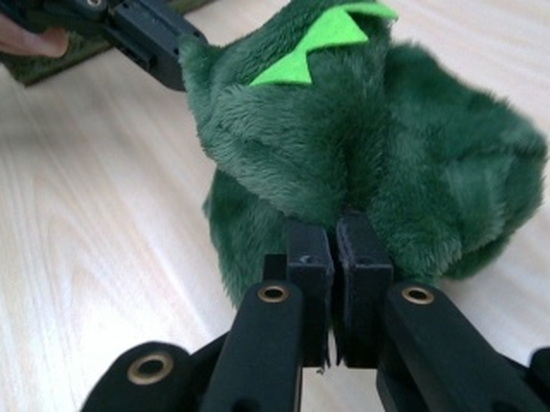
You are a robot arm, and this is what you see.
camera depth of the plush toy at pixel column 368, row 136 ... 98 mm
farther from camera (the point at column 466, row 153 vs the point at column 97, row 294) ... the point at column 97, row 294
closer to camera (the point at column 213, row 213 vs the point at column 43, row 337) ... the point at column 213, row 213
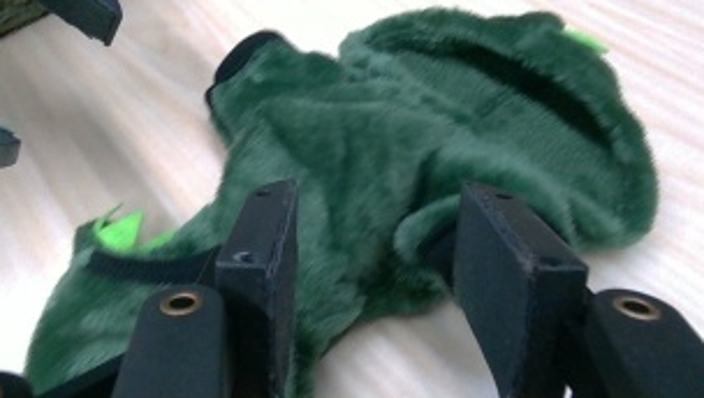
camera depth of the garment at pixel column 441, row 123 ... 172 mm
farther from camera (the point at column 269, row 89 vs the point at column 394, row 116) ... the point at column 269, row 89
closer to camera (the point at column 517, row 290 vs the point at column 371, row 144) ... the point at column 517, row 290
